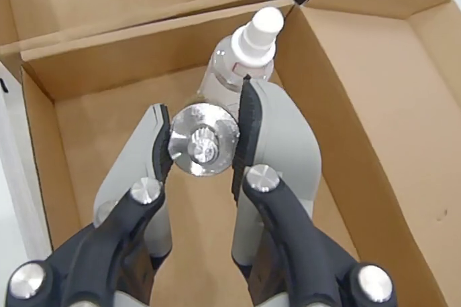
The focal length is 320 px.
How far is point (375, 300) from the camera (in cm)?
6.6
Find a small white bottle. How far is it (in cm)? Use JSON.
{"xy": [243, 53], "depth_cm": 18.2}
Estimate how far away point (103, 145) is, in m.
0.263
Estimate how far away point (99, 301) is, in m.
0.061
